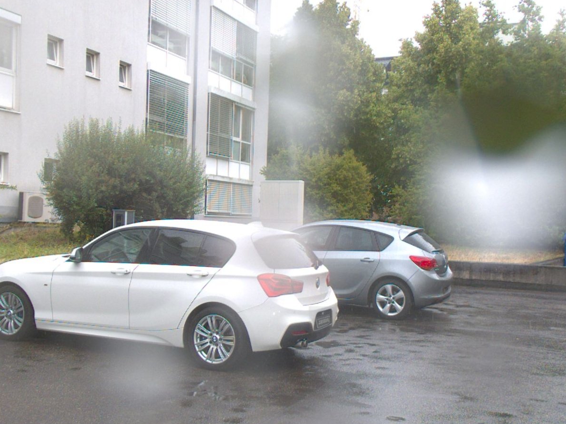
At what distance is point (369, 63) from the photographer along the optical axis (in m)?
42.9

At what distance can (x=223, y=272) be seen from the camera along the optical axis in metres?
7.69

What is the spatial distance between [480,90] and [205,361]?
20.3m

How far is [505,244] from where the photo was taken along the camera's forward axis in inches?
1031

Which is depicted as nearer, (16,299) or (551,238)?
(16,299)

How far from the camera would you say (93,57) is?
2199 centimetres

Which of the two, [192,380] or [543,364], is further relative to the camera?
[543,364]

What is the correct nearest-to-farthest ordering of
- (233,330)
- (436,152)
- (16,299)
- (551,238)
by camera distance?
(233,330) → (16,299) → (551,238) → (436,152)

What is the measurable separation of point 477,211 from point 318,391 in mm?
18258

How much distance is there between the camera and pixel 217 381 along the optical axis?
7.57 meters

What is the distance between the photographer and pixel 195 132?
27.4 metres

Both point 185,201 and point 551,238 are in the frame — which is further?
point 551,238

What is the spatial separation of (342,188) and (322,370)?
19950 millimetres

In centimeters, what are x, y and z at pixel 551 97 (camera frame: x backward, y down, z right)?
(-2414, -338, 832)

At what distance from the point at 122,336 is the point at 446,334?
482 centimetres

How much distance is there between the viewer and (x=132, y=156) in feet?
50.5

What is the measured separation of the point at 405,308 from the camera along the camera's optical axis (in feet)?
39.8

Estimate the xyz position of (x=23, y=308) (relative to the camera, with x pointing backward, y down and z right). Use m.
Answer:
(-8.61, 1.04, -2.96)

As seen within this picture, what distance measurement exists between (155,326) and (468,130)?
2030 centimetres

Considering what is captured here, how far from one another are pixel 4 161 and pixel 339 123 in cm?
2563

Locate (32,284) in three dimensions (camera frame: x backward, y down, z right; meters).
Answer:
(-8.54, 0.78, -2.83)

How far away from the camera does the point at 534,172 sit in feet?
95.5

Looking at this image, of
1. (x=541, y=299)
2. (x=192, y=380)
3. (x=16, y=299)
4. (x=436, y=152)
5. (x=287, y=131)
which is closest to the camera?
(x=192, y=380)
